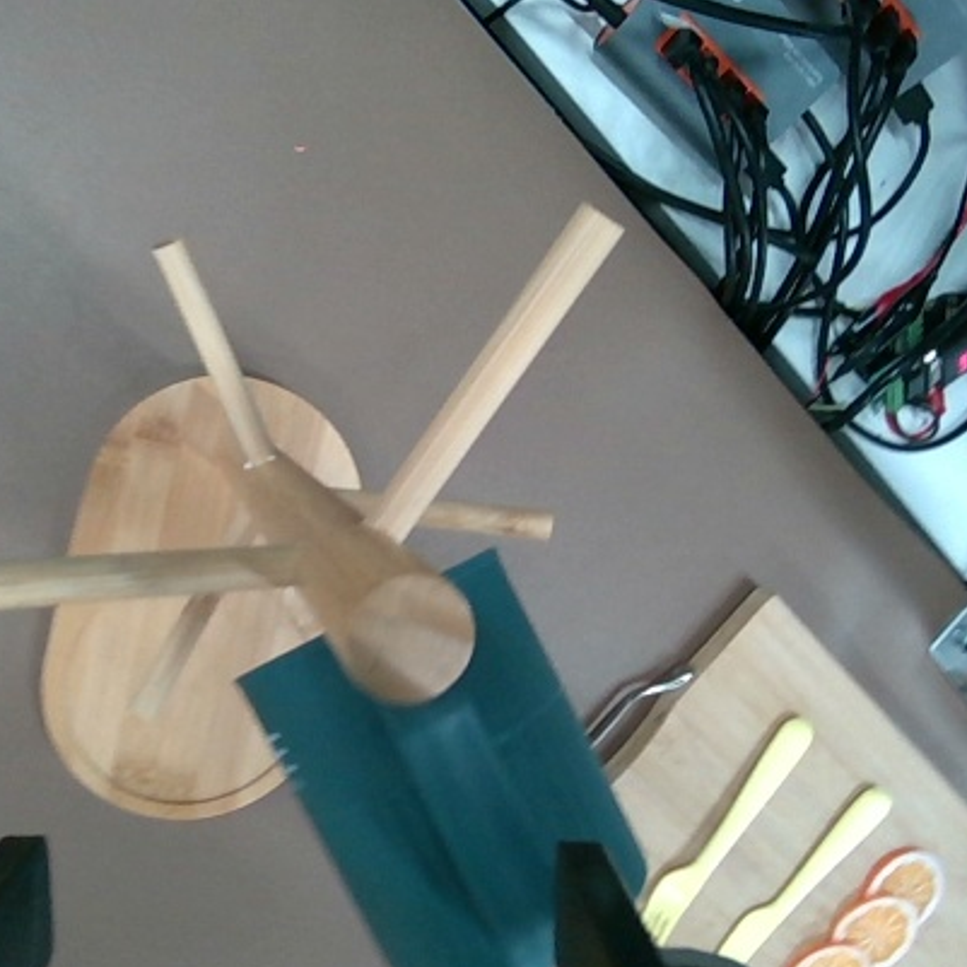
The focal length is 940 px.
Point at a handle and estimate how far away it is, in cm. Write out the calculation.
Position in the image: (789, 743)
Opposite edges: (697, 873), (805, 722)
Span in pixels = √((805 − 697)² + (873 − 722)²) = 186 px
Real span ≈ 10.5 cm
Distance = focal length × real span ÷ span in pixels = 940 × 10.5 ÷ 186 = 53.1 cm
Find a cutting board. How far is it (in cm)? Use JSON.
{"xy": [763, 671], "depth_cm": 51.6}
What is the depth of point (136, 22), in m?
0.392
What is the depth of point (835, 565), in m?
0.530
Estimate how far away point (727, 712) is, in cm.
51.6
